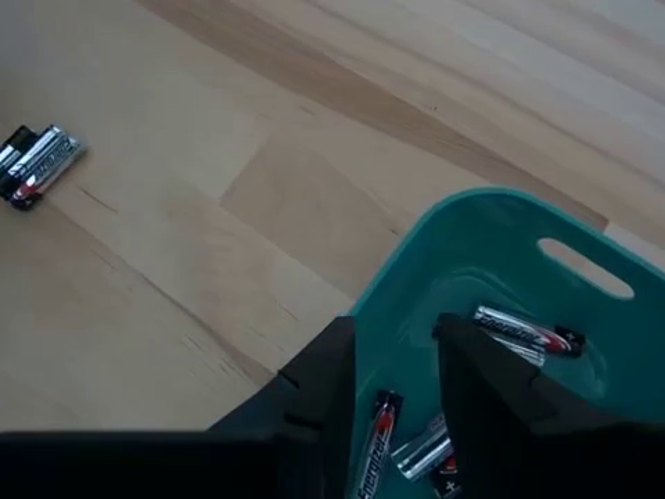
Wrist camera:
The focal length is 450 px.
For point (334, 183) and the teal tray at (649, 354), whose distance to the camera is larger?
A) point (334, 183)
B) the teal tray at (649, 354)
A)
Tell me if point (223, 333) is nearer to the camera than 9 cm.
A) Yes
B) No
B)
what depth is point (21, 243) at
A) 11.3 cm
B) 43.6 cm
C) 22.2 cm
C)
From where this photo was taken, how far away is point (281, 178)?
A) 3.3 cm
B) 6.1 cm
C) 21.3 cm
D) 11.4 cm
C)
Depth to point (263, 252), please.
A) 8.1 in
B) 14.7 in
A)
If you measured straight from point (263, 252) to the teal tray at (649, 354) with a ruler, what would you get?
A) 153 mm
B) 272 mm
A)
